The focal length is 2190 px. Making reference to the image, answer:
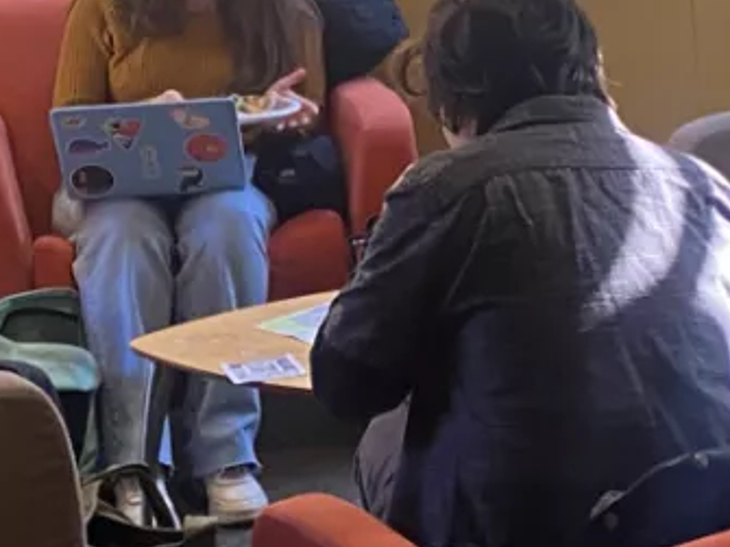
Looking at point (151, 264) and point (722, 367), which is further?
point (151, 264)

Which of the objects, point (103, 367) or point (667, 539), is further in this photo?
point (103, 367)

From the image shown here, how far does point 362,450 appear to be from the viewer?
8.76ft

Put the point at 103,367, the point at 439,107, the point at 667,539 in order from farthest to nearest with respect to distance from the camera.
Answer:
the point at 103,367, the point at 439,107, the point at 667,539

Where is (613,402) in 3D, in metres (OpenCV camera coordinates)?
(0.24, 0.12, 2.13)

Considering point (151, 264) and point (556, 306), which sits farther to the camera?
point (151, 264)

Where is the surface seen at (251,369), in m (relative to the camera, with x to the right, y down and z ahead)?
(-0.14, 0.12, 2.78)

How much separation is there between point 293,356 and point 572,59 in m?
0.68

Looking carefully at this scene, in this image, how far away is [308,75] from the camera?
12.7 feet

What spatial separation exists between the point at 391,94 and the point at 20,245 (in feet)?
2.32

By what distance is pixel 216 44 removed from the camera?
3835 mm

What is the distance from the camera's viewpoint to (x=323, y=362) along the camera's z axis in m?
2.31

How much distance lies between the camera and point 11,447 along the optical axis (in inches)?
97.5

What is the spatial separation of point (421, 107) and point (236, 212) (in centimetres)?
74

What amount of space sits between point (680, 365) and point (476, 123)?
1.17 feet

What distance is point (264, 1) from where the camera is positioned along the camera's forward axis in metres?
3.84

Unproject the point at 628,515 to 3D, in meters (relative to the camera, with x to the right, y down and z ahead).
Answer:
(0.23, 0.21, 1.94)

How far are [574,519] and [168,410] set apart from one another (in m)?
1.45

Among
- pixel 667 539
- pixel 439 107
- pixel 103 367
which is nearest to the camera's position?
pixel 667 539

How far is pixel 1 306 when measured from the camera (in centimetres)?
357

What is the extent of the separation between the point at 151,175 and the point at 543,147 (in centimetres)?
147

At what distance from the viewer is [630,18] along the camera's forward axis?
13.5 ft

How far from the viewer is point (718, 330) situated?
2.20 m
